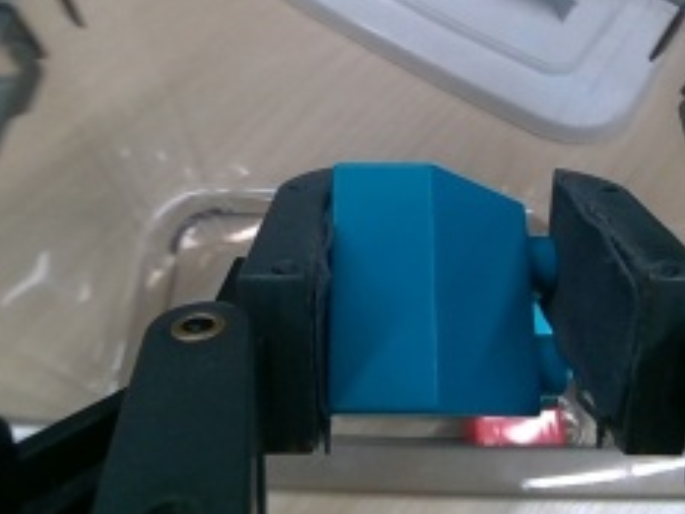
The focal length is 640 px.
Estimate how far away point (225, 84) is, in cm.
26.3
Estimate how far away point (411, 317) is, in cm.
8.8
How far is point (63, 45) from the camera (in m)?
0.219
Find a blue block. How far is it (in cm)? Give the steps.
Position in the image: (429, 317)
Edges: (434, 166), (434, 415)
Apparent size = 415 - 166 = 249 px
Actual size ≈ 3.5 cm
Depth = focal length * actual size / apparent size = 640 * 3.5 / 249 = 9.0 cm
